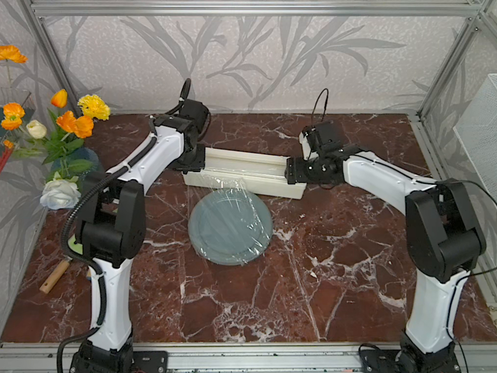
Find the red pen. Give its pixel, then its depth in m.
(4, 158), 0.708 m
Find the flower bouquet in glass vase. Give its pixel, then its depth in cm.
(64, 147), 85.4 cm
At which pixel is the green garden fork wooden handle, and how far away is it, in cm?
(59, 270), 86.8 cm
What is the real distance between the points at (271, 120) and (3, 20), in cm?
79.6
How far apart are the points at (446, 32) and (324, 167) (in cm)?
63.8
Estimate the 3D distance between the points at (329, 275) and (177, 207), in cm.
43.5
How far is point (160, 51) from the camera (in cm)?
109.1
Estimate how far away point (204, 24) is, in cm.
102.2
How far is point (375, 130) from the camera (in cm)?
118.9
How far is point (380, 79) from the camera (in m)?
1.183
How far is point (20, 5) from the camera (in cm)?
92.4
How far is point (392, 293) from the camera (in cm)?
85.9
